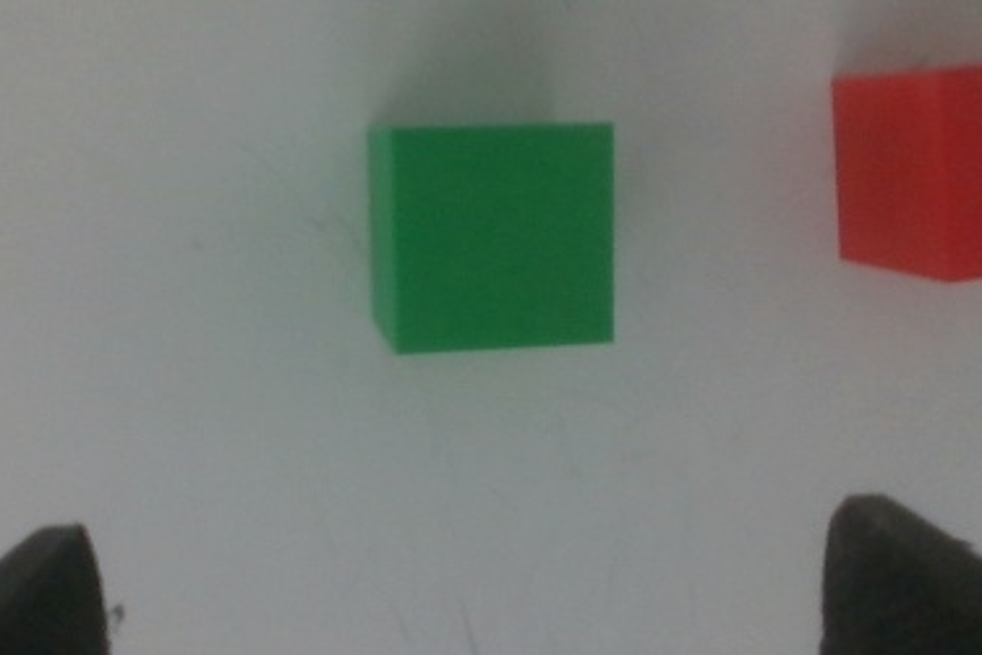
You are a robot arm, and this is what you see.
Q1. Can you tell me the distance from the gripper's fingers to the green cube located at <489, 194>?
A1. 0.14 metres, roughly.

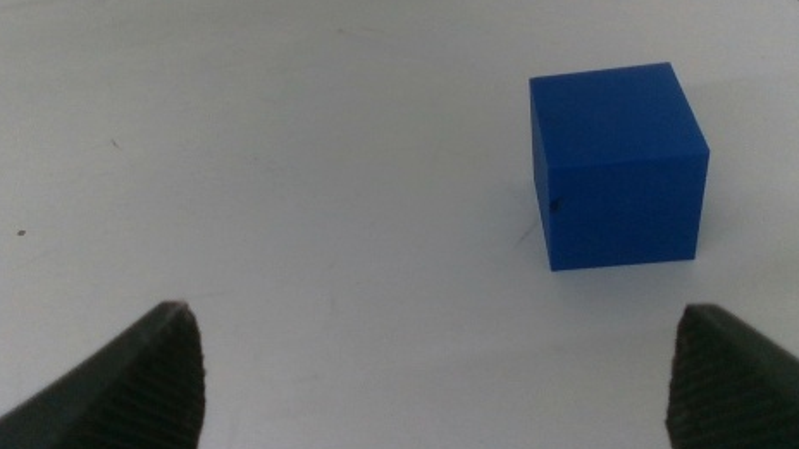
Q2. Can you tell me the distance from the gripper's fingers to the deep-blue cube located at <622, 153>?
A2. 0.15 metres, roughly.

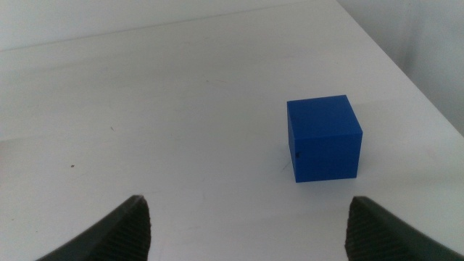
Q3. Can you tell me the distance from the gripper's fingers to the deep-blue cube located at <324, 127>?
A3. 0.15 metres, roughly.

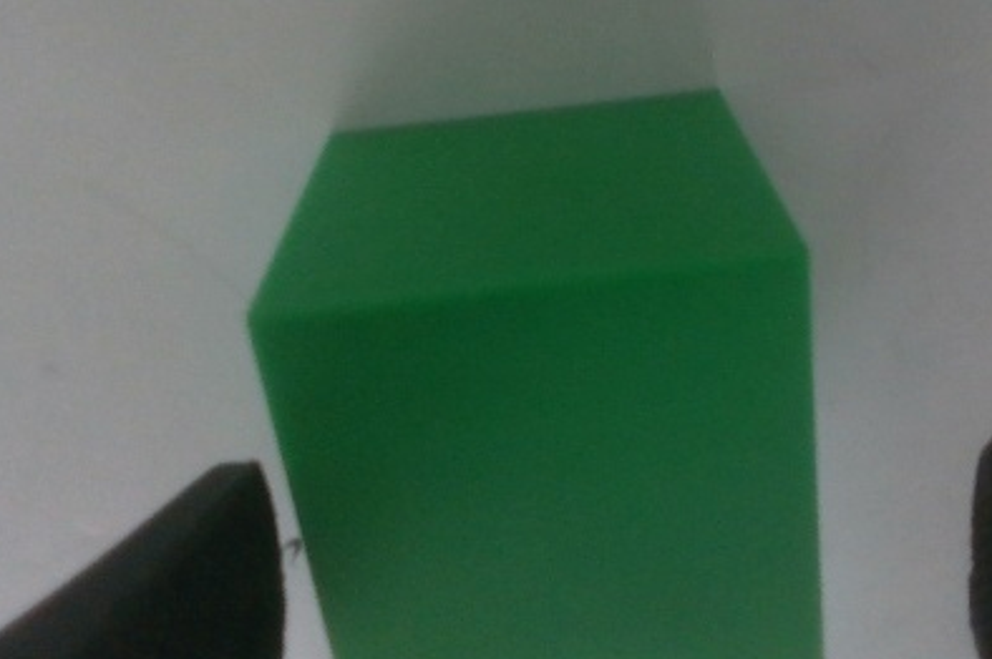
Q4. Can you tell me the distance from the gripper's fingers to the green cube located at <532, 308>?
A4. 0.03 metres, roughly.

